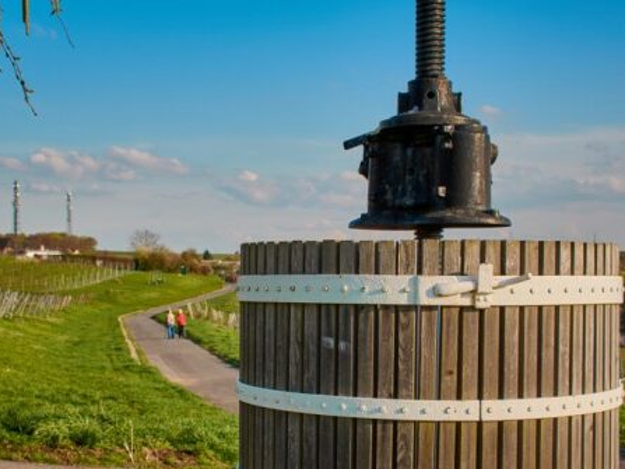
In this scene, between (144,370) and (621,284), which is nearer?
(621,284)

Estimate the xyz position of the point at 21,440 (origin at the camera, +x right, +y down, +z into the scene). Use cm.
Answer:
(-311, 220, 977)

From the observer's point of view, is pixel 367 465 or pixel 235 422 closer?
pixel 367 465

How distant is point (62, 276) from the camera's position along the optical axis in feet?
236

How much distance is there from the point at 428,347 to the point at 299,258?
2.53 feet

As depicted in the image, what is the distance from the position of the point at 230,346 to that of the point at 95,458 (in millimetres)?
21028

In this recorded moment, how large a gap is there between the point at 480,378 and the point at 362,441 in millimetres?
629

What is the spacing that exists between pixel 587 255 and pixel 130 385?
15.3 m

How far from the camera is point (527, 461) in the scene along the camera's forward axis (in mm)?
4311

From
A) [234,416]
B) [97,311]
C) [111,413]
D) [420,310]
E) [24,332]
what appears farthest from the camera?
[97,311]

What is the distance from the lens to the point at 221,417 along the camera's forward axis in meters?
13.7

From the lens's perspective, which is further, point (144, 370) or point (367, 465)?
point (144, 370)

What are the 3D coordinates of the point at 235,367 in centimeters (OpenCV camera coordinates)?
(-213, 368, 2514)

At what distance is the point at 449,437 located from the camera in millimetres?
4219

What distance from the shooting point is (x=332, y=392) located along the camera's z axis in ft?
14.3

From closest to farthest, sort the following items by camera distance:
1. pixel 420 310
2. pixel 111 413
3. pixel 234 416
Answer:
1. pixel 420 310
2. pixel 111 413
3. pixel 234 416

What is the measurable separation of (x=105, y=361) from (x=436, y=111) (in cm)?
2138

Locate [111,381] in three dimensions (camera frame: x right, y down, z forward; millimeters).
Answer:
(-4233, 3089, 19177)

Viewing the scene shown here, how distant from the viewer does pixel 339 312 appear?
4.32 m

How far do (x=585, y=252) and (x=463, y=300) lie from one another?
0.77 metres

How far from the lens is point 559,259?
4.37 m

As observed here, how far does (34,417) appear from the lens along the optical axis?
10381 millimetres

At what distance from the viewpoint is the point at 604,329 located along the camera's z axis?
469 cm
